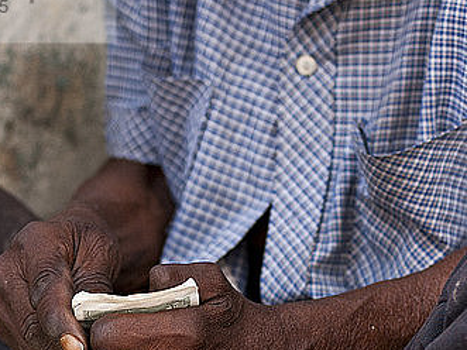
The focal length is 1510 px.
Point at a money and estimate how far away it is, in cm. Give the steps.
Position in the image: (134, 302)
Edges: (72, 309), (198, 294)
Size in pixels = √((198 − 72)² + (309 − 294)²) = 127 px
True size ≈ 7.0 cm
Distance from the camera = focal length × true size ÷ size in pixels = 1510 × 7.0 ÷ 127 = 83.2 cm
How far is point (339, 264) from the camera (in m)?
1.045
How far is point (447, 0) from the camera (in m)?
0.952
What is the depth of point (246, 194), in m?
1.069
